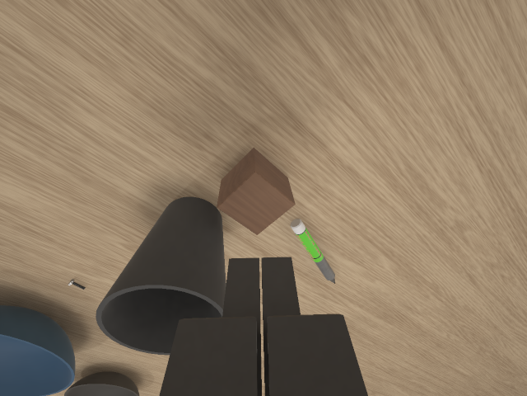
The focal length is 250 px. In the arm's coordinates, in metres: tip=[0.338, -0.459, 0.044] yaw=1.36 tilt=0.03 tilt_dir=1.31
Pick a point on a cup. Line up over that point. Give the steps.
Cup: pixel (170, 265)
Where the gripper would land: (253, 147)
Gap right in the image ≈ -0.052 m
Gap up in the image ≈ -0.037 m
Image right, in the arm's axes = (cos(yaw), sin(yaw)) = (cos(1.36), sin(1.36)) = (0.209, 0.978)
Image up, in the arm's axes = (-sin(yaw), cos(yaw)) = (-0.978, 0.209)
Move = gap right × image right + gap up × image up = -0.052 × (0.209, 0.978) + (-0.037) × (-0.978, 0.209) = (0.025, -0.059) m
New position = tip + move = (0.338, -0.459) + (0.025, -0.059) = (0.363, -0.518) m
Distance to move = √(0.025² + (-0.059)²) = 0.064 m
Lined up before moving (within 0.02 m)? 0.064 ≥ 0.02, so no
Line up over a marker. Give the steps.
Marker: pixel (313, 249)
Where the gripper would land: (253, 147)
Gap right in the image ≈ 0.058 m
Gap up in the image ≈ -0.108 m
Image right, in the arm's axes = (cos(yaw), sin(yaw)) = (cos(1.36), sin(1.36)) = (0.209, 0.978)
Image up, in the arm's axes = (-sin(yaw), cos(yaw)) = (-0.978, 0.209)
Move = gap right × image right + gap up × image up = 0.058 × (0.209, 0.978) + (-0.108) × (-0.978, 0.209) = (0.118, 0.034) m
New position = tip + move = (0.338, -0.459) + (0.118, 0.034) = (0.456, -0.425) m
Distance to move = √(0.118² + 0.034²) = 0.123 m
Lined up before moving (within 0.02 m)? 0.123 ≥ 0.02, so no
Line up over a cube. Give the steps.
Cube: pixel (255, 192)
Where the gripper would land: (253, 147)
Gap right in the image ≈ 0.001 m
Gap up in the image ≈ -0.017 m
Image right, in the arm's axes = (cos(yaw), sin(yaw)) = (cos(1.36), sin(1.36)) = (0.209, 0.978)
Image up, in the arm's axes = (-sin(yaw), cos(yaw)) = (-0.978, 0.209)
Move = gap right × image right + gap up × image up = 0.001 × (0.209, 0.978) + (-0.017) × (-0.978, 0.209) = (0.017, -0.003) m
New position = tip + move = (0.338, -0.459) + (0.017, -0.003) = (0.355, -0.462) m
Distance to move = √(0.017² + (-0.003)²) = 0.017 m
Lined up before moving (within 0.02 m)? 0.017 < 0.02, so yes
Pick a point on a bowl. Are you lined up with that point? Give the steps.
Bowl: pixel (31, 361)
Where the gripper would land: (253, 147)
Gap right in the image ≈ -0.308 m
Gap up in the image ≈ -0.291 m
Image right, in the arm's axes = (cos(yaw), sin(yaw)) = (cos(1.36), sin(1.36)) = (0.209, 0.978)
Image up, in the arm's axes = (-sin(yaw), cos(yaw)) = (-0.978, 0.209)
Move = gap right × image right + gap up × image up = -0.308 × (0.209, 0.978) + (-0.291) × (-0.978, 0.209) = (0.220, -0.362) m
New position = tip + move = (0.338, -0.459) + (0.220, -0.362) = (0.558, -0.821) m
Distance to move = √(0.220² + (-0.362)²) = 0.424 m
Lined up (within 0.02 m)? 0.424 ≥ 0.02, so no
